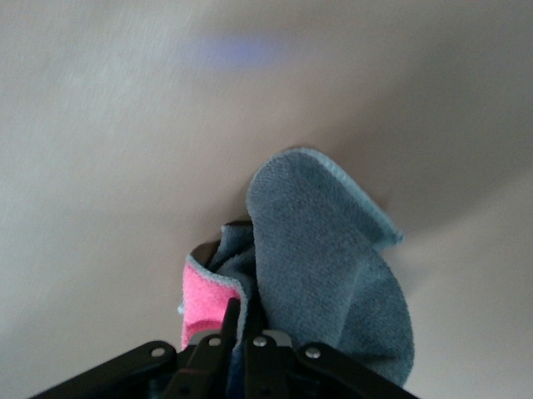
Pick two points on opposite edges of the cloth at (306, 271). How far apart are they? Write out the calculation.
True span: about 8.6 cm
Edges: (293, 342), (328, 158)
Span in the image = sqrt((328 - 293)^2 + (342 - 158)^2) = 187 px
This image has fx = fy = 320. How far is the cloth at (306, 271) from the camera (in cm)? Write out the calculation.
Distance from the camera = focal length * true span / span in the image = 320 * 8.6 / 187 = 14.7 cm
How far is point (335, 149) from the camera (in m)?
0.163
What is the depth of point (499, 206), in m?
0.180
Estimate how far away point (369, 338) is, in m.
0.150
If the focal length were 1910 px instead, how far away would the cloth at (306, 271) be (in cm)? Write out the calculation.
Distance from the camera = focal length * true span / span in the image = 1910 * 8.6 / 187 = 87.8 cm
